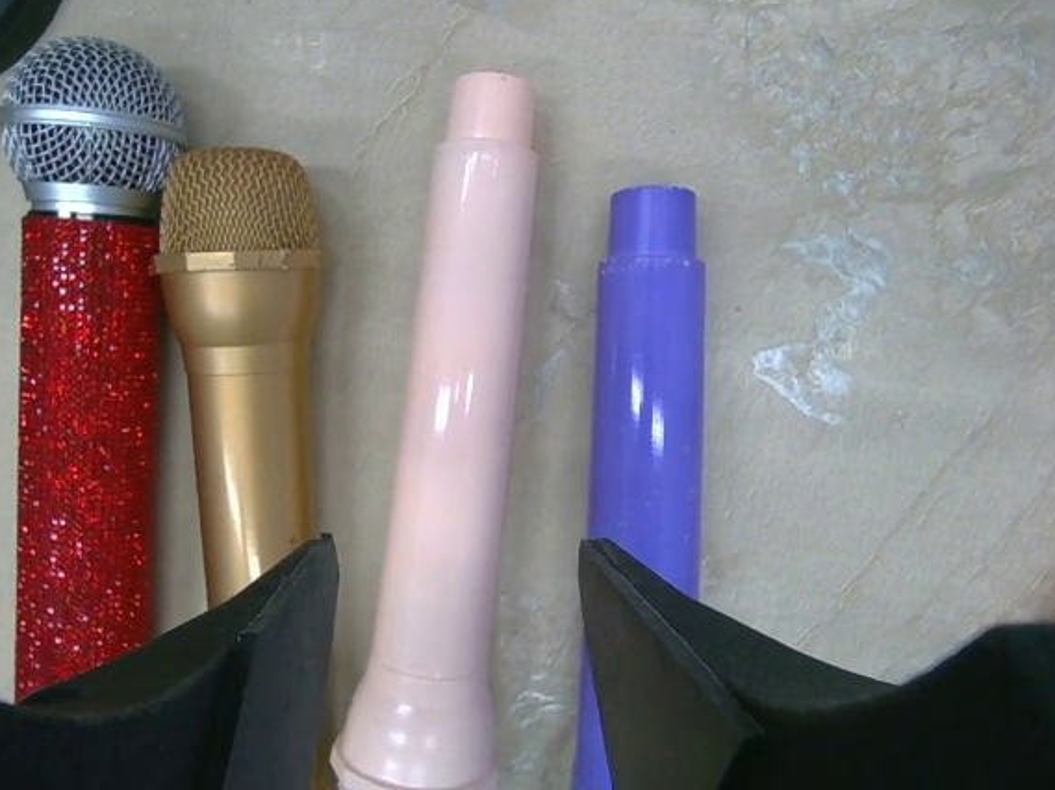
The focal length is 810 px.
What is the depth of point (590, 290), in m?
0.253
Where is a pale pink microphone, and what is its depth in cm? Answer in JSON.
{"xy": [414, 742], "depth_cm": 22.2}
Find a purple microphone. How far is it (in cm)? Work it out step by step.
Pixel: (644, 497)
Edges: (594, 388), (703, 391)
Size in the image = sqrt((703 - 594)**2 + (391 - 388)**2) = 109 px
Real size ~ 3.1 cm
Distance = focal length * real size / size in the image = 810 * 3.1 / 109 = 23.0 cm
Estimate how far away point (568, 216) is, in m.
0.253
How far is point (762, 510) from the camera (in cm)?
25.3
